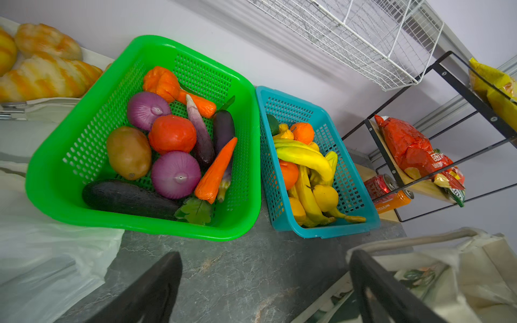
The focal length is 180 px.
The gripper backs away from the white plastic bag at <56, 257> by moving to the right.
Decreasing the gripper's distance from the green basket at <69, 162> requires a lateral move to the left.
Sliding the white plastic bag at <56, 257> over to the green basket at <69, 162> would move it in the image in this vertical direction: up.
